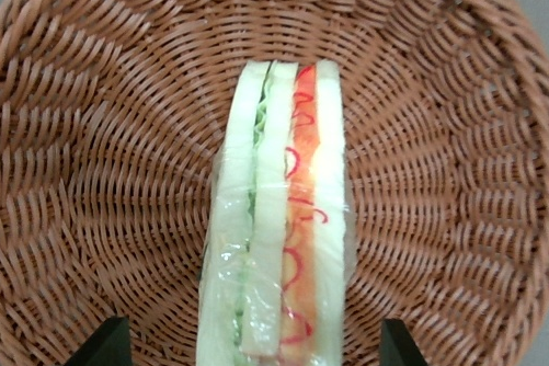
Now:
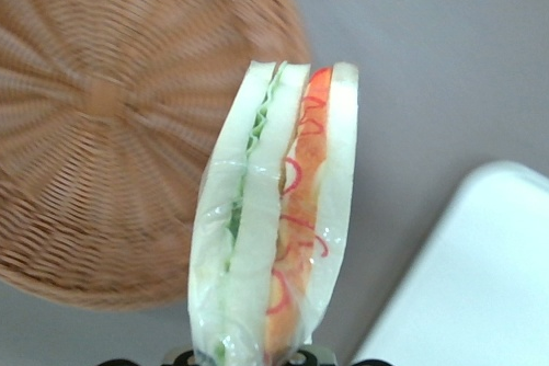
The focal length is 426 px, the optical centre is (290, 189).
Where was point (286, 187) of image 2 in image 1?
moved
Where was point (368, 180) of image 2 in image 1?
[520, 364]
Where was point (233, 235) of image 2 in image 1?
moved
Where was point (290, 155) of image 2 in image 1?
moved
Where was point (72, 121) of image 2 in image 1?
[207, 215]
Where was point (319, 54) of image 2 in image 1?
hidden
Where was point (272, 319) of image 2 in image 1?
moved
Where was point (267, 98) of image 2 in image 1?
moved
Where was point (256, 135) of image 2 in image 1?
moved
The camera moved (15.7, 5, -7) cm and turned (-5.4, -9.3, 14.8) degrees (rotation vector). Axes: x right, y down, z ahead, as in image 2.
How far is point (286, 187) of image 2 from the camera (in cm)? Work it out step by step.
In image 1: it moved, so can't triangulate
Depth by eye ≈ 13.2 cm
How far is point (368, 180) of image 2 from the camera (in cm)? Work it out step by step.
In image 1: (520, 364)
Lens distortion: small
Without the rotation = (520, 364) rotated by (5.4, 9.3, -14.8) degrees = (647, 258)
Disparity in x = 647 − 368 = 279 px
Pixels from centre = 647 − 290 = 357 px
Depth = (focal length × move right − pixels from centre × move ahead) / disparity = (426 × 15.7 − 357 × (-7)) / 279 = (6688.2 − (-2499)) / 279 = 9187.2 / 279 = 32.9 cm
